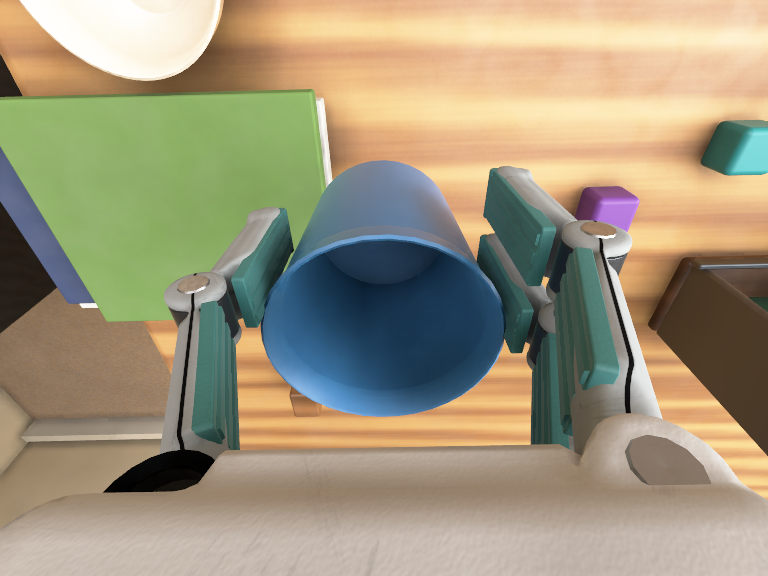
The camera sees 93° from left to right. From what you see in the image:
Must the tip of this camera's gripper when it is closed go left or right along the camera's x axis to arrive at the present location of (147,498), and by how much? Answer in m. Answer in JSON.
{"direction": "left", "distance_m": 0.025}

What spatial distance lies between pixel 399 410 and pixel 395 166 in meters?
0.104

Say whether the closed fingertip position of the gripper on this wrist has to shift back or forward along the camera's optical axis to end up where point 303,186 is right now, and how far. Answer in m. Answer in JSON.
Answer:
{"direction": "forward", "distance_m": 0.128}

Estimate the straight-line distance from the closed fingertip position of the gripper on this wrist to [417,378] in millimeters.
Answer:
58

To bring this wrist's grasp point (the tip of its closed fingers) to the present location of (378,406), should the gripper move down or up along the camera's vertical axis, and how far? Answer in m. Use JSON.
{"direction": "down", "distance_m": 0.062}

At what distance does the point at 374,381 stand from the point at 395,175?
86 millimetres

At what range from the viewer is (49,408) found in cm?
166.8

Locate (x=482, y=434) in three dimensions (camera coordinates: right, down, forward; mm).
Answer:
(142, 211, 527)

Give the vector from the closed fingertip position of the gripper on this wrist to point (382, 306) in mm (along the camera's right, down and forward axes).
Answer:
(-2, 25, 62)

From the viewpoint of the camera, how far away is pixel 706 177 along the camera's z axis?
31.0 centimetres

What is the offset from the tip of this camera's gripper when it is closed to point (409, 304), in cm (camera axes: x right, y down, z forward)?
(1.2, 2.4, 5.9)

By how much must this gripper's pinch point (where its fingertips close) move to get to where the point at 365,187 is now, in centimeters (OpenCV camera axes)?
(-0.8, -2.3, 0.9)

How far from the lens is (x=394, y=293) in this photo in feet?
0.653

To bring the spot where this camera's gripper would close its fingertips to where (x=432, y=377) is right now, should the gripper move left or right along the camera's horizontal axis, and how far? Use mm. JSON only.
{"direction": "right", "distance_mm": 19}

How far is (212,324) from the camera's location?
3.26 inches

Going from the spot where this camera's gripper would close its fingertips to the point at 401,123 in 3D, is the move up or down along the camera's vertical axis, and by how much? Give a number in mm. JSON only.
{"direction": "up", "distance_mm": 112}

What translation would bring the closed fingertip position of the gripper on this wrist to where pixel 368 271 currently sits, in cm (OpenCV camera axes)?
(-0.9, 0.6, 7.2)

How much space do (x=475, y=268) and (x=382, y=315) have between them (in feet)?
0.291

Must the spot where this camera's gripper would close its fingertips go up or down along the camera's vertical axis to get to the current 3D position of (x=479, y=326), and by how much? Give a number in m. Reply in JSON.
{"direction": "down", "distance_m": 0.029}

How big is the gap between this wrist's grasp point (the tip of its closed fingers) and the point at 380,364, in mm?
58
